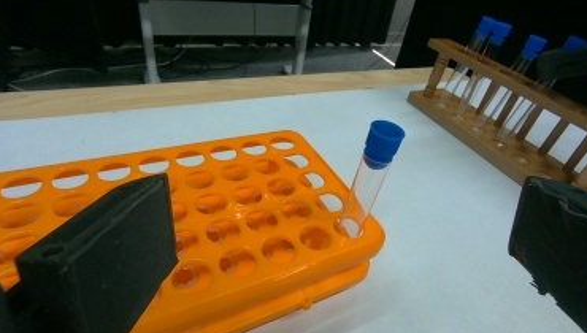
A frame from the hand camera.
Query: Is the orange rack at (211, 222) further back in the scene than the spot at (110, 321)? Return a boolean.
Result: true
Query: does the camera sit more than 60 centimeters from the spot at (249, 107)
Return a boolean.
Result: false
